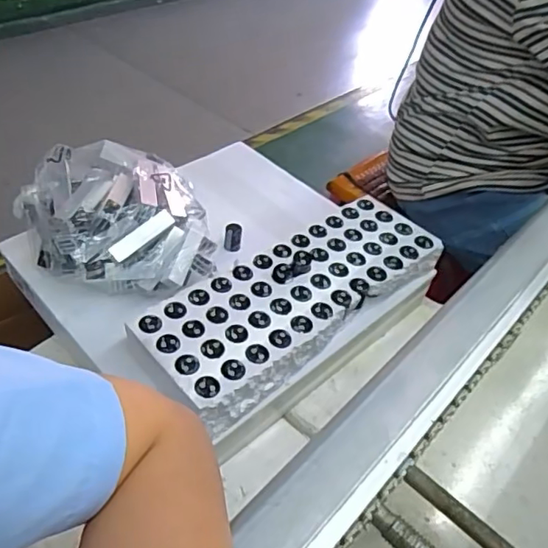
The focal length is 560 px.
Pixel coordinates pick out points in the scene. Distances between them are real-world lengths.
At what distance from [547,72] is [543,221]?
32.2 cm

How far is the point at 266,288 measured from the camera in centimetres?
63.1

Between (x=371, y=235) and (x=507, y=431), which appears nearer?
(x=507, y=431)

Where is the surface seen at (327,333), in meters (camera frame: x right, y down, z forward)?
(0.056, 0.063, 0.619)

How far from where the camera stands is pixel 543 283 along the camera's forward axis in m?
0.512

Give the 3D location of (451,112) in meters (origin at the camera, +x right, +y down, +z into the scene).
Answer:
(0.281, -0.259, 0.898)

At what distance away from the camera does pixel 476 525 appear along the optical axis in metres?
0.425

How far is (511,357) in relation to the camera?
1.946 feet

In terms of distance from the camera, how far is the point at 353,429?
37.0 centimetres

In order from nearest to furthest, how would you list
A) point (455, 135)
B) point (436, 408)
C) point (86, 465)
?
1. point (86, 465)
2. point (436, 408)
3. point (455, 135)

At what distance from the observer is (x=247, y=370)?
0.552 metres

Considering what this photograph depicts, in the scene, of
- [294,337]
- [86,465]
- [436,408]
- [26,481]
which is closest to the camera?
[26,481]

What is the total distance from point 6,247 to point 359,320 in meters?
0.460

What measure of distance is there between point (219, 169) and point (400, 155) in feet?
1.077

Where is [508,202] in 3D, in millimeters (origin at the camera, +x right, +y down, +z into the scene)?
(368, -114, 907)

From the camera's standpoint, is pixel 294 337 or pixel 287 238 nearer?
pixel 294 337

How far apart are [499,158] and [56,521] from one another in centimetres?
85.3

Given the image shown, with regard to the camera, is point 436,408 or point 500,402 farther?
point 500,402

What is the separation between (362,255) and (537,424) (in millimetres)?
263

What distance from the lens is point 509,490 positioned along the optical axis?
491mm

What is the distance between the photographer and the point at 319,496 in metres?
0.334

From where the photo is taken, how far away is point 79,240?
1.973ft

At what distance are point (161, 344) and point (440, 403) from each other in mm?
274
